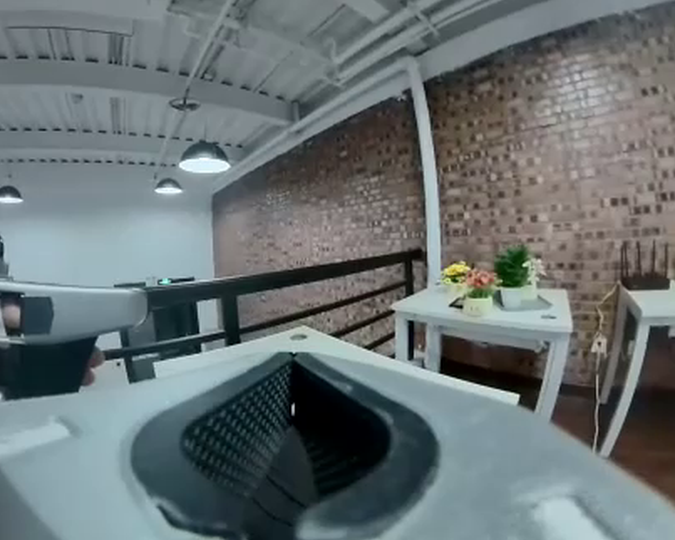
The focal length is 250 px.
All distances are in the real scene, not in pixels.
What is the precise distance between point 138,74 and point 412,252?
3.113 m

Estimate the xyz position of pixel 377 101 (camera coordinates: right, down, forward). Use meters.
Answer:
(0.433, -1.574, 2.077)

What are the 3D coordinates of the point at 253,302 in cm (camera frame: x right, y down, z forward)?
(-151.5, 62.9, 446.9)

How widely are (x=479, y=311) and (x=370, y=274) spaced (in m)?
1.504

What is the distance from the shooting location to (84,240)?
12.027 feet

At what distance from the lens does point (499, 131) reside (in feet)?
4.812

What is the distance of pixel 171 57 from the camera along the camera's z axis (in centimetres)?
154.3

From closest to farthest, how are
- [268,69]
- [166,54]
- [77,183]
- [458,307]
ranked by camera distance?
[458,307], [166,54], [268,69], [77,183]

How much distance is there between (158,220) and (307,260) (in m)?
4.135

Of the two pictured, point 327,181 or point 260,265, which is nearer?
point 327,181

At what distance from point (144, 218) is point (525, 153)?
6411 millimetres

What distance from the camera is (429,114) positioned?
5.879 feet

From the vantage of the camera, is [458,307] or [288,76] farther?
[288,76]

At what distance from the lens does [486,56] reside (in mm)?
1350

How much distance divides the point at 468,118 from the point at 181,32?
8.070 feet

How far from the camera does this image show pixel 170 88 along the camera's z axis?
177.5 centimetres

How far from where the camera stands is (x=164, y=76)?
1.712m

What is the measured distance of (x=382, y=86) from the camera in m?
1.993

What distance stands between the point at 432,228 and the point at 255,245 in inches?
125.26

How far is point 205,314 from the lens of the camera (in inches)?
236.65

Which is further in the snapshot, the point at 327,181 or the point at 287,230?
the point at 287,230

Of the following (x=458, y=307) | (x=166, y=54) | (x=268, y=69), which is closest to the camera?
(x=458, y=307)

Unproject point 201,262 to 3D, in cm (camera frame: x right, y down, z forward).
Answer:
(-334.6, -11.2, 568.7)
